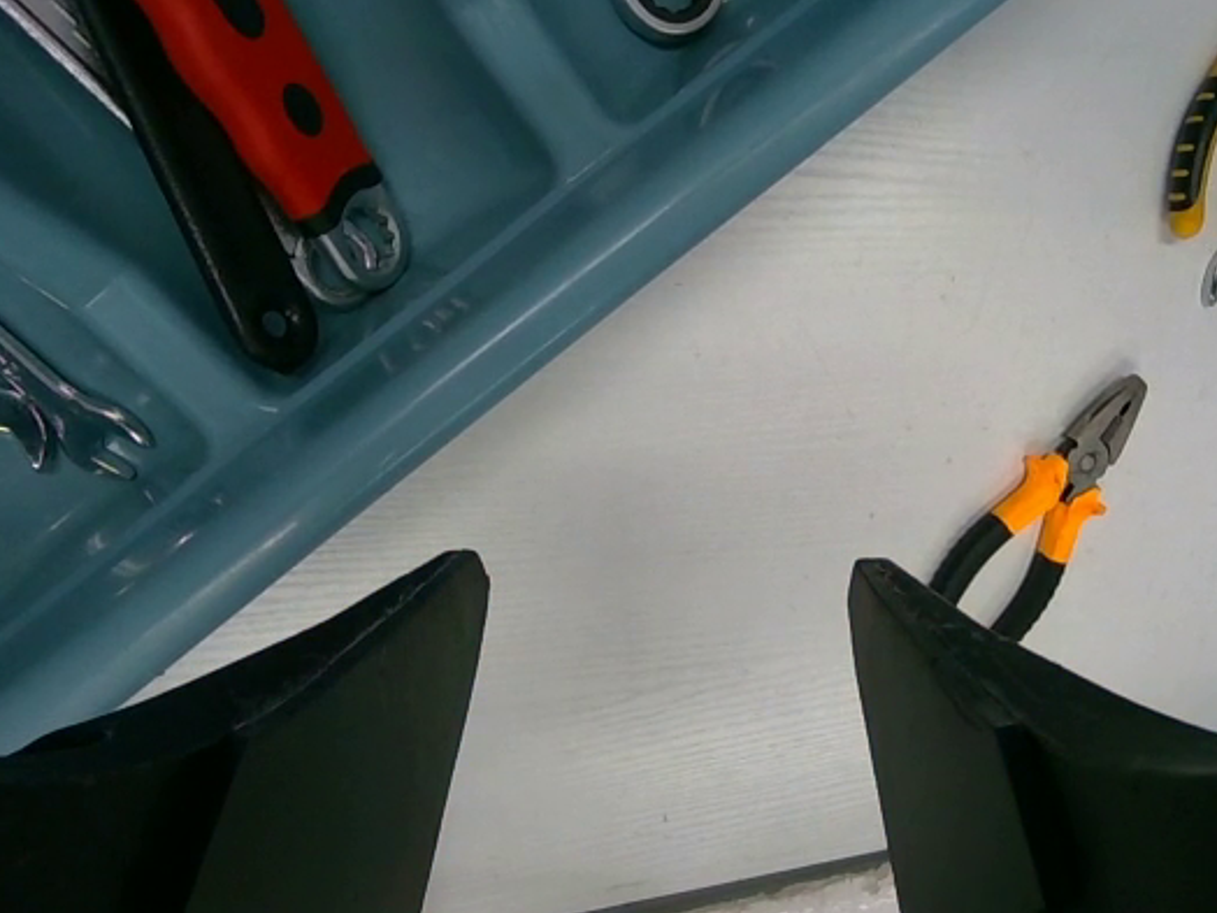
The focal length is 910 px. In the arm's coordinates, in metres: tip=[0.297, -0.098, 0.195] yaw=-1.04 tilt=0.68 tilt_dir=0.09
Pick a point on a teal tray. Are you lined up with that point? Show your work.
Teal tray: at (783, 73)
Going straight down, the gripper lands at: (518, 383)
Error right in the picture ≈ 0.056 m
Error up in the picture ≈ 0.090 m
Picture right, in the arm's axes = (cos(yaw), sin(yaw)) = (cos(-1.04), sin(-1.04)) = (0.506, -0.862)
Picture up, in the arm's axes = (-sin(yaw), cos(yaw)) = (0.862, 0.506)
Move = error right * picture right + error up * picture up = 0.056 * (0.506, -0.862) + 0.090 * (0.862, 0.506) = (0.106, -0.003) m
New position = tip + move = (0.297, -0.098) + (0.106, -0.003) = (0.403, -0.101) m
Length of the move = sqrt(0.106^2 + (-0.003)^2) = 0.106 m
Lined up (within 0.02 m)? 0.106 >= 0.02, so no
